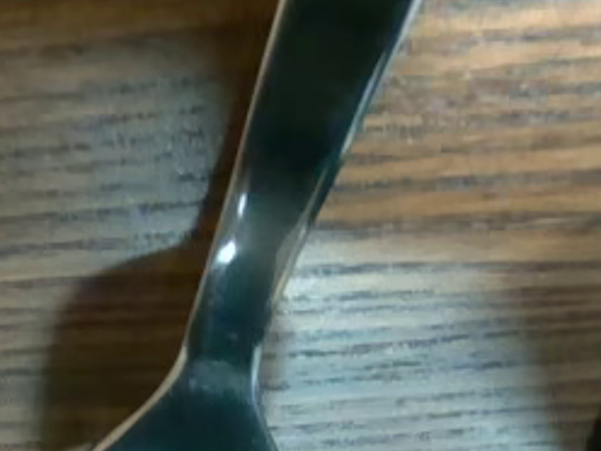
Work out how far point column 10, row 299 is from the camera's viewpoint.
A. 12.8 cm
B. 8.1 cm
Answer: B
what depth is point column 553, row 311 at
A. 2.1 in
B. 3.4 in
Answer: B
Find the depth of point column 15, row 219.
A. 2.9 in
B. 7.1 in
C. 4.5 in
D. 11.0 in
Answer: A
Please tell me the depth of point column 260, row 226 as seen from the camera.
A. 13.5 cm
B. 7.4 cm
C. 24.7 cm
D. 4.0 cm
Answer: B
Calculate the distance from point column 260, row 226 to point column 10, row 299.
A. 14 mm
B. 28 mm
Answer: B
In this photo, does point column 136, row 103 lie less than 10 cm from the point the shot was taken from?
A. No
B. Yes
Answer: B
